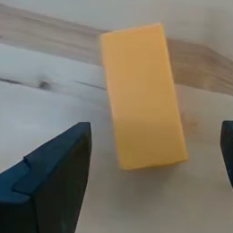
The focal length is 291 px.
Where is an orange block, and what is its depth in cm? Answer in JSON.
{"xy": [143, 95], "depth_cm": 12.5}
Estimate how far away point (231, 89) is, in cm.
15.1
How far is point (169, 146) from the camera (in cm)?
12.2
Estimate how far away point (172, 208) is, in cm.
14.8
